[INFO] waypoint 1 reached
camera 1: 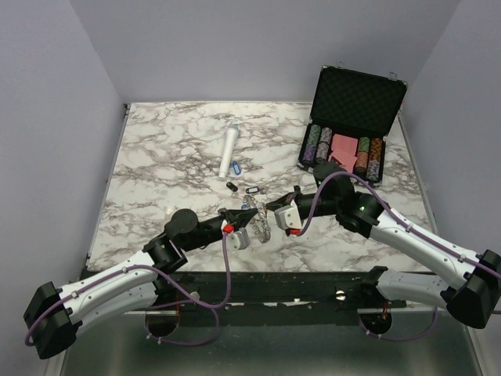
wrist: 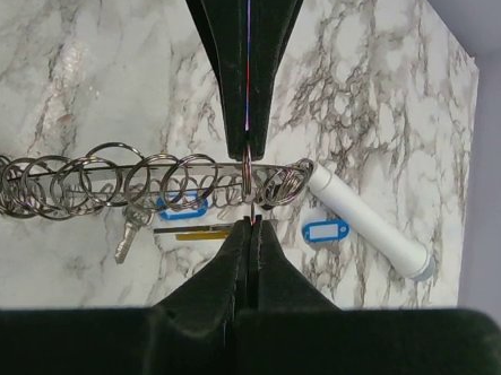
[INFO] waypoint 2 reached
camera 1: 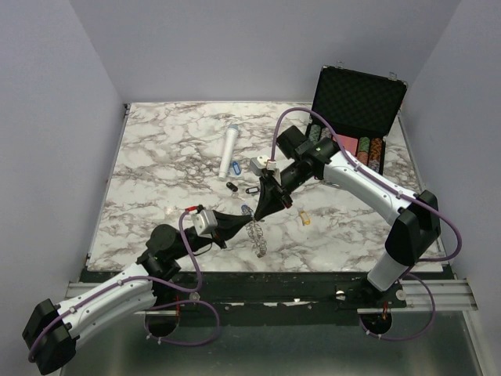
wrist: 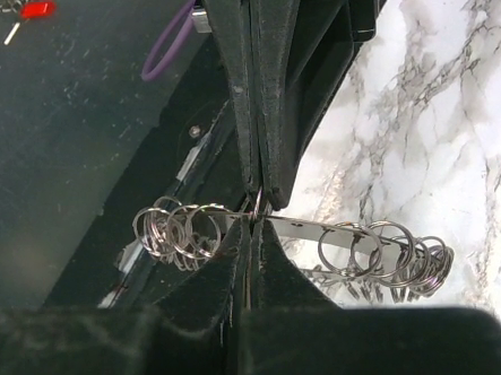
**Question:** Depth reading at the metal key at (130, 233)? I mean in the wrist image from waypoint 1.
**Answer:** Roughly 0.346 m.

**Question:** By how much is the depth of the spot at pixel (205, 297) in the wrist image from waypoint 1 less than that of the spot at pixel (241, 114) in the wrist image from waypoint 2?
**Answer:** 0.052 m.

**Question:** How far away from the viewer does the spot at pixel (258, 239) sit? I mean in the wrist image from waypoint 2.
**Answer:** Roughly 0.129 m.

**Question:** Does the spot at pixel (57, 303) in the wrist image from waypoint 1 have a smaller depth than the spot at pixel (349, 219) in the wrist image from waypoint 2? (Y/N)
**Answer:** Y.

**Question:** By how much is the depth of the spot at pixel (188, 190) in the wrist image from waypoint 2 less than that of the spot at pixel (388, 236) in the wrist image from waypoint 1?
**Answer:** 0.095 m.

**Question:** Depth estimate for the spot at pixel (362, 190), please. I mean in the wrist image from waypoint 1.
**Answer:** Roughly 0.542 m.

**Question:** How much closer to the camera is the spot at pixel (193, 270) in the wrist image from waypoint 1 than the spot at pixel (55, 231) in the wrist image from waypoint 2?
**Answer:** 0.059 m.

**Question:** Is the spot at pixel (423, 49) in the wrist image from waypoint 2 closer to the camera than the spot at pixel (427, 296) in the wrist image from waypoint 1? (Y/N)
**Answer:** Y.

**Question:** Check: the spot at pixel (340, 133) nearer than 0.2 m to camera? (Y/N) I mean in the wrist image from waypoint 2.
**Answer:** N.

